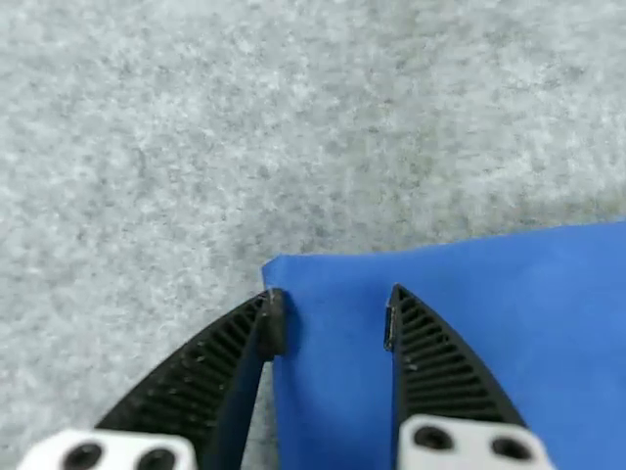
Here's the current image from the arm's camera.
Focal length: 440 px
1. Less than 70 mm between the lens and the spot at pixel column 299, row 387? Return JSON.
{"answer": false}
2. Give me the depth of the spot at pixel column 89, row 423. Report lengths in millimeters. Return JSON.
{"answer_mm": 128}
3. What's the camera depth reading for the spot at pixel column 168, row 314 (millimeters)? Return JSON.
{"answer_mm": 135}
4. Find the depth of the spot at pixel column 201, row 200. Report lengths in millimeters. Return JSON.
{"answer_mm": 139}
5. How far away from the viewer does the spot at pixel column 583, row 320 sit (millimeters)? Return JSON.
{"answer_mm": 144}
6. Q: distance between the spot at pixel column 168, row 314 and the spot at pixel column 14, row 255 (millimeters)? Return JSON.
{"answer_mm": 47}
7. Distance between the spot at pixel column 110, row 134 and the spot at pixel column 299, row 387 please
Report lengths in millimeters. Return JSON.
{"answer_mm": 94}
